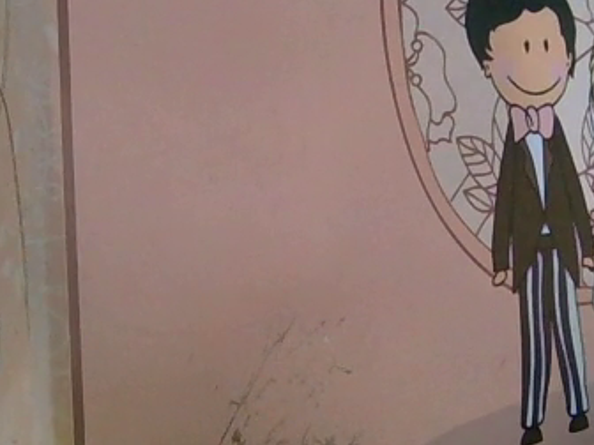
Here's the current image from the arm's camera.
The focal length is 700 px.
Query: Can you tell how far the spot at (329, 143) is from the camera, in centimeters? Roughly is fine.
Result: 10 cm
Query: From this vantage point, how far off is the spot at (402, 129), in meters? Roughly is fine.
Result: 0.11 m
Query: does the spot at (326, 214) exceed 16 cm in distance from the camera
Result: No
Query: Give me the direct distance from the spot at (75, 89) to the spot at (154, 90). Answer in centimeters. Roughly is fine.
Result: 1 cm
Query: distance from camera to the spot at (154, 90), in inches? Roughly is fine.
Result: 3 in
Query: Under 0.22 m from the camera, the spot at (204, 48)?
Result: Yes
